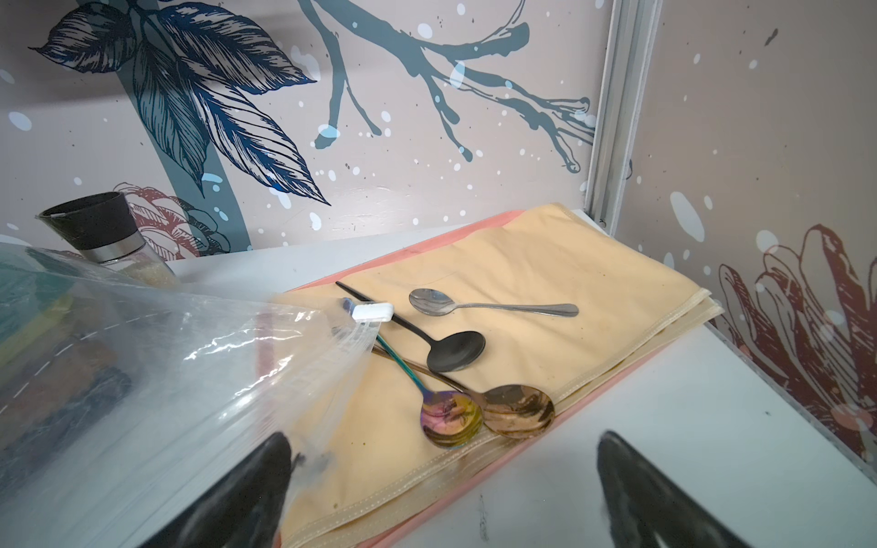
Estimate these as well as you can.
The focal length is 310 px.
Prompt: how far to the peach cloth at pixel x=569, y=265 from the fingertips
I need it in m. Leave out the unit.
Response: 0.298

Prompt: need to line the fingers up with the spoons at pixel x=456, y=353, which way, left or right?
Response: right

Prompt: Is the gripper's aim off the white zip slider at pixel x=373, y=312 by no more than 0.03 m?
Response: no

Prompt: Would moving the gripper 0.24 m in its pointing direction leave it still before the spoons at pixel x=456, y=353?
Response: no

Prompt: How far is the white zip slider at pixel x=373, y=312 from me, looking through this camera, in m? Leave out the unit.
Response: 0.237

